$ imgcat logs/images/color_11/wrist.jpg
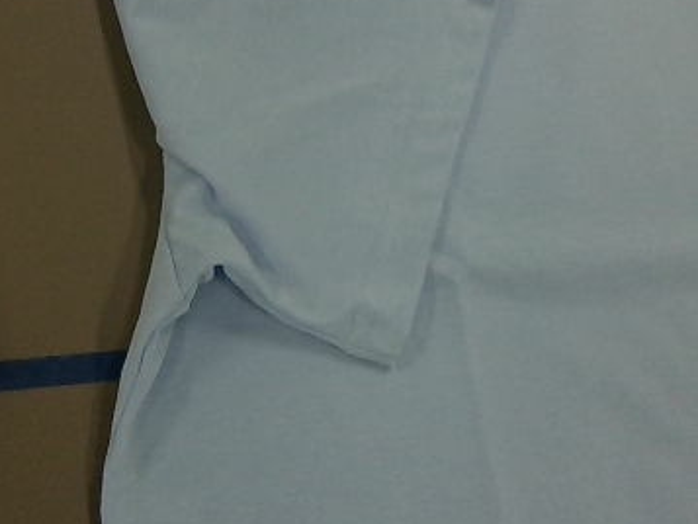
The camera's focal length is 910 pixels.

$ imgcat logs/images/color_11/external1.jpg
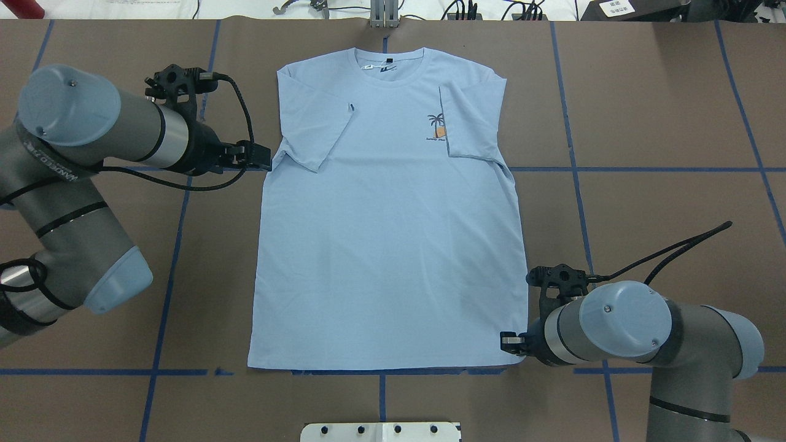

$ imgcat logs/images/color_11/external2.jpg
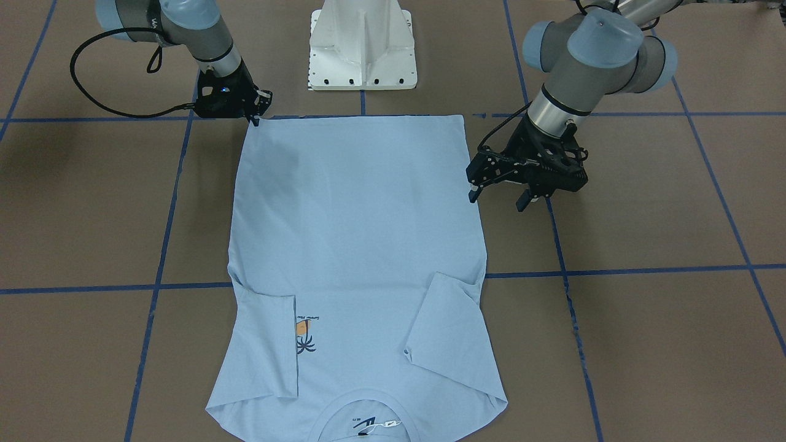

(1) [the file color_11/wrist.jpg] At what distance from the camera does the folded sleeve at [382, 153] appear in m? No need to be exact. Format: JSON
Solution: {"value_m": 0.35}
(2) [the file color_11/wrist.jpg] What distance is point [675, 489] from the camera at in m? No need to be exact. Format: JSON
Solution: {"value_m": 0.36}
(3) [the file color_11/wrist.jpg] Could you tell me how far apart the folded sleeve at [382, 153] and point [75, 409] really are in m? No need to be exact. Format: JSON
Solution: {"value_m": 0.15}
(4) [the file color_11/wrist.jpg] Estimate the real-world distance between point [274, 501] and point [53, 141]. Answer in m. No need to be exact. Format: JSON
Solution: {"value_m": 0.15}
